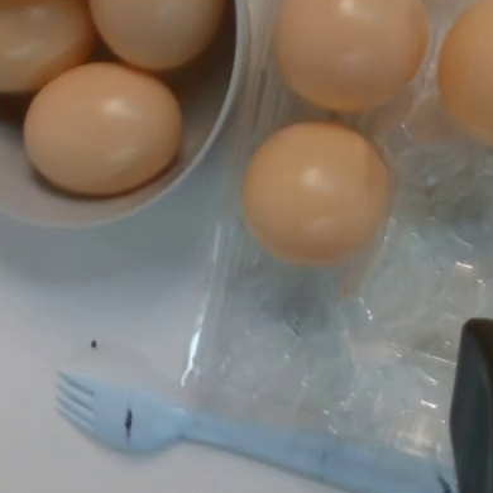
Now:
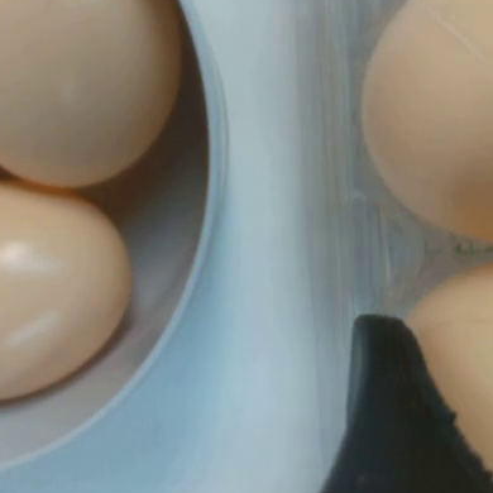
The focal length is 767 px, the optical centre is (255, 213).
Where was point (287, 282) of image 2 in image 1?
hidden
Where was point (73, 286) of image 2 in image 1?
[148, 130]
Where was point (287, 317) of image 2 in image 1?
hidden
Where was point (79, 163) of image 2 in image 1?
[160, 57]
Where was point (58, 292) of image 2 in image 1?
[139, 132]
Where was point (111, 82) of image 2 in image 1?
[185, 9]
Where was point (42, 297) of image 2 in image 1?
[130, 133]
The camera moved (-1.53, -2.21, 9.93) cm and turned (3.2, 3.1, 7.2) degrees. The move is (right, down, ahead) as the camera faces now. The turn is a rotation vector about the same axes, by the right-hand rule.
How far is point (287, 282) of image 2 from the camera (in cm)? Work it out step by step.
In image 1: hidden, so can't triangulate
Depth ~ 18.2 cm
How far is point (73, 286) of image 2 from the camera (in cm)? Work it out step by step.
In image 1: (148, 130)
Lens distortion: small
Corrected for the turn = (148, 130) rotated by (-3.2, -3.1, -7.2) degrees = (99, 189)
Disparity in y = 189 - 286 = -97 px
Pixels from centre = 189 - 213 = -24 px
Depth = (focal length * move down - pixels from centre * move ahead) / disparity = (767 * (-2.21) - (-24) * 9.93) / (-97) = (-1695.07 - (-238.32)) / (-97) = -1456.75 / (-97) = 15.0 cm
